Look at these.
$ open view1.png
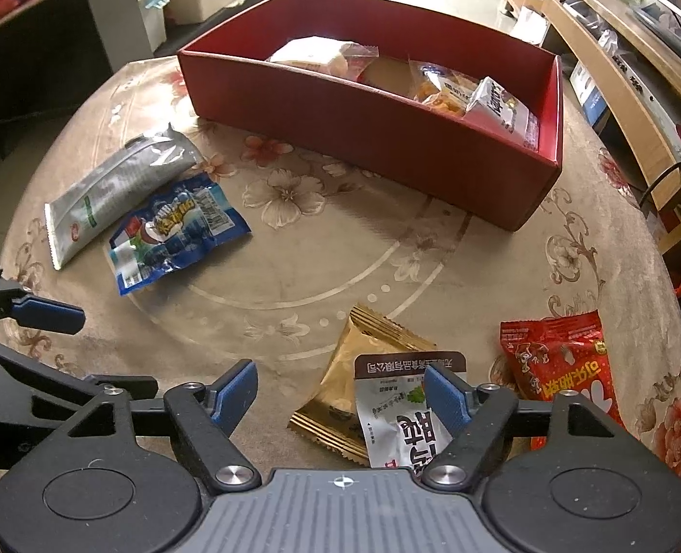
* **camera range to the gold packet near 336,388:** 175 millimetres
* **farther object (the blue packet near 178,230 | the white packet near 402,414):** The blue packet
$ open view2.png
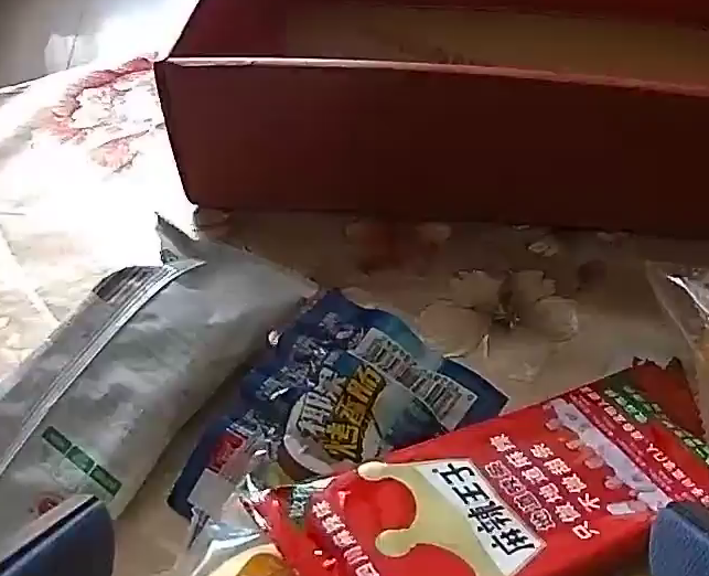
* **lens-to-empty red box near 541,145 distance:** 283 millimetres
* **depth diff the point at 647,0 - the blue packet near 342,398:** 167 millimetres
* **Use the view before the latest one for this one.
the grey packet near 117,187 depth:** 219 millimetres
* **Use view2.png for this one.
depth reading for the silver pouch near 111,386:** 245 millimetres
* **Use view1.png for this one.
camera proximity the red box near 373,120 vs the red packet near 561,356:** The red packet
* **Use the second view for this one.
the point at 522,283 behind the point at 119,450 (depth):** 60 millimetres
